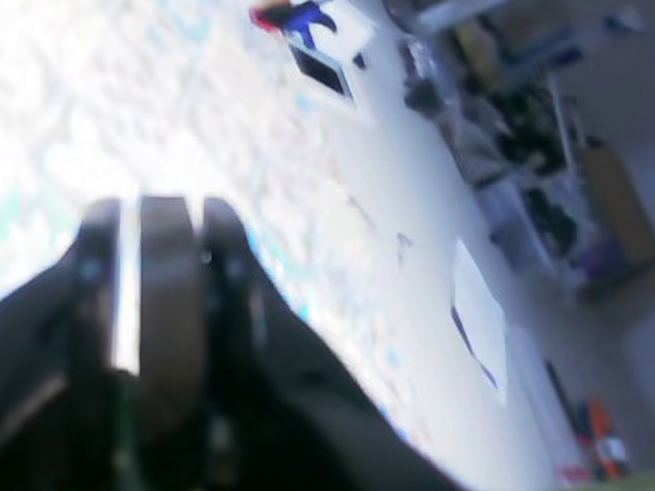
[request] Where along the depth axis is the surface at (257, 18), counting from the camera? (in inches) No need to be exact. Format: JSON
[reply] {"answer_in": 32}
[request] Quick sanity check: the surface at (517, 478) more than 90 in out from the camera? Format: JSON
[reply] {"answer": false}
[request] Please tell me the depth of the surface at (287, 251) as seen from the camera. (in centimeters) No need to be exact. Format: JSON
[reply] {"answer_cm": 65}
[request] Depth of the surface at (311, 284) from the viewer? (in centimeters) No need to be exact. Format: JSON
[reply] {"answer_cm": 66}
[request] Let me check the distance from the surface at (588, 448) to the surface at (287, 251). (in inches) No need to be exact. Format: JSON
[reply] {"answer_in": 30}
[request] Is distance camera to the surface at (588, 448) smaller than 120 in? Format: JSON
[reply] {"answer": true}
